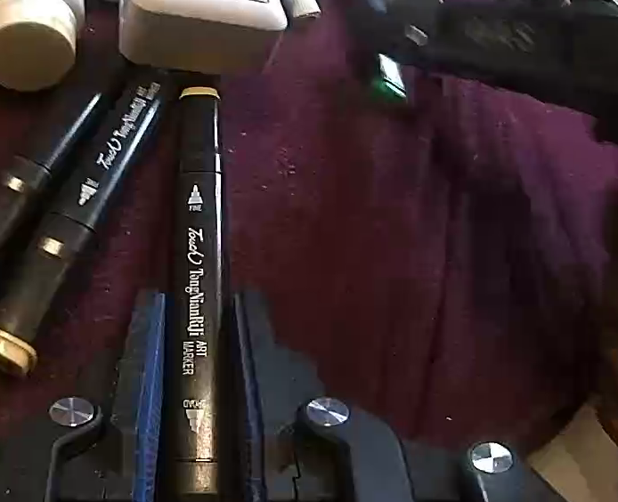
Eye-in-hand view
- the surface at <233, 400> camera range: 106 mm
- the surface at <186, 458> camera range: 99 mm
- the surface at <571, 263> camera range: 214 mm
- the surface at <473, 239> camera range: 193 mm
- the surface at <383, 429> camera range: 84 mm
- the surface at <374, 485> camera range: 72 mm
